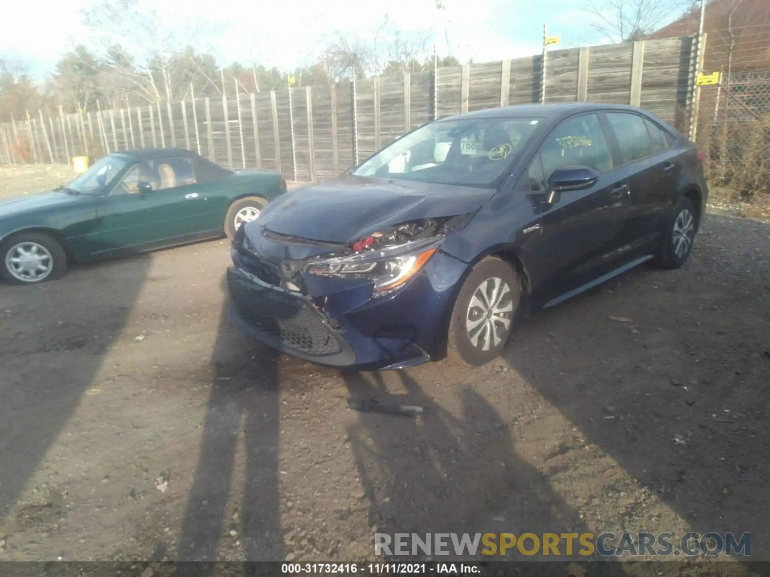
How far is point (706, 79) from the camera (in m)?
9.023
